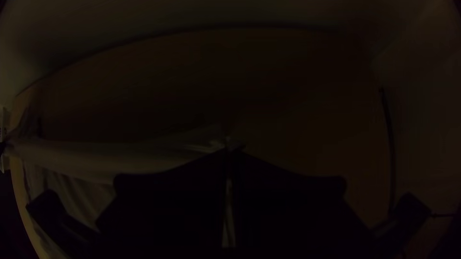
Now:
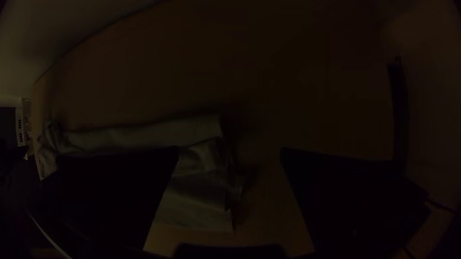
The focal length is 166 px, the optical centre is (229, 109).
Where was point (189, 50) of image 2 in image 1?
[185, 97]
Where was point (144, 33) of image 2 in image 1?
[132, 70]
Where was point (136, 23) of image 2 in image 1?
[124, 56]
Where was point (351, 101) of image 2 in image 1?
[352, 147]
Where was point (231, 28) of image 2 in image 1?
[232, 74]
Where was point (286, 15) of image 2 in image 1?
[290, 62]
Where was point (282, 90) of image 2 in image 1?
[287, 145]
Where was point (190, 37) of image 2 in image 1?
[186, 81]
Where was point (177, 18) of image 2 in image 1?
[171, 58]
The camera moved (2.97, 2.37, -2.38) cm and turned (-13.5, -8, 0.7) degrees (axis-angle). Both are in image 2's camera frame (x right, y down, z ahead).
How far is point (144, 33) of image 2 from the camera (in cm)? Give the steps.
In image 1: (132, 70)
Lens distortion: too large to triangulate
Depth by eye ≈ 23.6 cm
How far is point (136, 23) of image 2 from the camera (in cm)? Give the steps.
In image 1: (124, 56)
Lens distortion: too large to triangulate
Depth by eye ≈ 23.9 cm
